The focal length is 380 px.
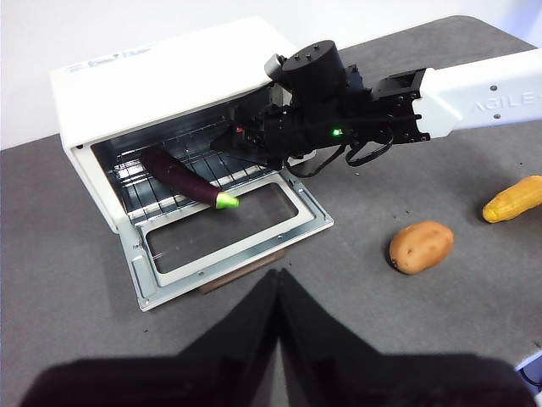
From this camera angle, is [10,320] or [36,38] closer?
[10,320]

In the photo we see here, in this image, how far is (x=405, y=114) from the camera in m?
0.405

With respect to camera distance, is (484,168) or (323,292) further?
(484,168)

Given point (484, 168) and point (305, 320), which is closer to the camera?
point (305, 320)

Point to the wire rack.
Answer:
(163, 206)

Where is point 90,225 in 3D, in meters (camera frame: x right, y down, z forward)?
(-0.313, 0.037, 0.645)

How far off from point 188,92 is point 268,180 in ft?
0.634

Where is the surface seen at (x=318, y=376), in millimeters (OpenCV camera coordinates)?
(7, 30, 66)

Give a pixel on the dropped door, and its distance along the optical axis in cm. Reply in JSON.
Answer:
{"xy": [229, 233], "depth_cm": 61.9}

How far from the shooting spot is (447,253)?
57.2 cm

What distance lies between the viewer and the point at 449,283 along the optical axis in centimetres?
54.0

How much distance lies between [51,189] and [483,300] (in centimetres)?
73.3

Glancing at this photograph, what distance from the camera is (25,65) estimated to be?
0.714 m

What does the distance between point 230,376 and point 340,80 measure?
40.4 cm

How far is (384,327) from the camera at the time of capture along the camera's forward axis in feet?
1.651

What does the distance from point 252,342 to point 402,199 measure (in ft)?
1.984

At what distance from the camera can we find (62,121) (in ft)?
1.630

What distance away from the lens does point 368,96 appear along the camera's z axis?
1.401 feet

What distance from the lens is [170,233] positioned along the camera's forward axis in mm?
625
